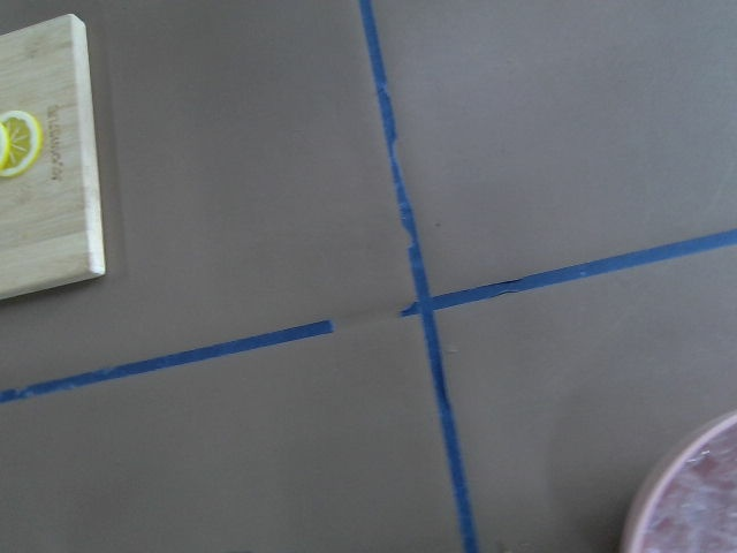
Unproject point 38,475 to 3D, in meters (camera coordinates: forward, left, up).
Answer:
(0.432, 0.270, -0.163)

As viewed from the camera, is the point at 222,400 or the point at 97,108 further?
the point at 97,108

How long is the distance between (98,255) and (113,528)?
0.713ft

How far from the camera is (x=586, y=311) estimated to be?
37.7 cm

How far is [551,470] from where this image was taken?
0.366 meters

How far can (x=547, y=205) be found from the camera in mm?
392

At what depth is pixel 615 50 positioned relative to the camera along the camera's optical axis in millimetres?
400

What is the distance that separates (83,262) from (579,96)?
41.2 centimetres

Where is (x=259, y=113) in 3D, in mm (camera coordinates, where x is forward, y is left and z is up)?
(446, 92, 135)

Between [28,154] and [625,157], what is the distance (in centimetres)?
48.5

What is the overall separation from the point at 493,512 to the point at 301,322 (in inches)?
7.62

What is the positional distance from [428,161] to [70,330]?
328 mm

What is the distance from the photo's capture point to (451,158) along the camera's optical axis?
1.345 ft

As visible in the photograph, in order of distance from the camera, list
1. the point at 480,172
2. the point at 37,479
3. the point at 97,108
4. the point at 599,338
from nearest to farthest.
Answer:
the point at 599,338
the point at 480,172
the point at 37,479
the point at 97,108

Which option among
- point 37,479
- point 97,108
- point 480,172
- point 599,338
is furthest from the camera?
point 97,108

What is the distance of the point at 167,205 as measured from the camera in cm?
44.8

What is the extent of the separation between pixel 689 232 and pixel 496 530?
0.247m

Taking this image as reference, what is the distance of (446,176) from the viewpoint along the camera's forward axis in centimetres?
40.9

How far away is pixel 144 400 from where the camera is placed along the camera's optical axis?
426 mm

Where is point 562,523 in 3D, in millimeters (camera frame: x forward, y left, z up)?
(359, -130, -168)

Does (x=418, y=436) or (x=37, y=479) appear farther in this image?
(x=37, y=479)

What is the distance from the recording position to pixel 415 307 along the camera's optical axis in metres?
0.398

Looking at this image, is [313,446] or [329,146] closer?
[313,446]
